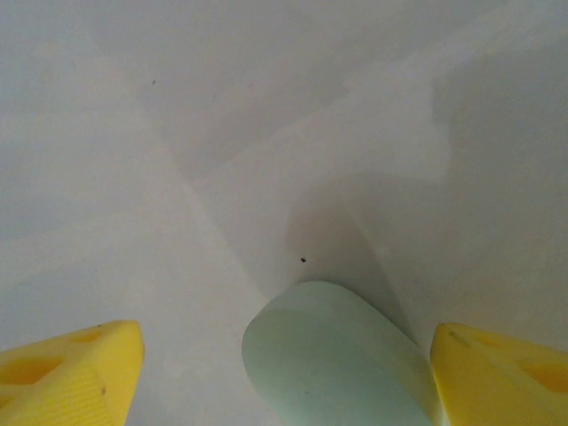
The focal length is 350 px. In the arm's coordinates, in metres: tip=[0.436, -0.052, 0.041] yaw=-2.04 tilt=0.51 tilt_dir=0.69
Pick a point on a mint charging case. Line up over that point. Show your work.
Mint charging case: at (337, 359)
Going straight down, the gripper lands at: (287, 338)
Offset right in the picture ≈ 0.015 m
Offset up in the picture ≈ -0.001 m
Picture right, in the arm's axes = (cos(yaw), sin(yaw)) = (cos(-2.04), sin(-2.04)) = (-0.452, -0.892)
Picture up, in the arm's axes = (-sin(yaw), cos(yaw)) = (0.892, -0.452)
Move = offset right · picture right + offset up · picture up = 0.015 · (-0.452, -0.892) + (-0.001) · (0.892, -0.452) = (-0.008, -0.013) m
Goal = tip + move = (0.436, -0.052) + (-0.008, -0.013) = (0.428, -0.065) m
Distance to move = √((-0.008)² + (-0.013)²) = 0.015 m
Lined up before moving (within 0.02 m)? 0.015 < 0.02, so yes
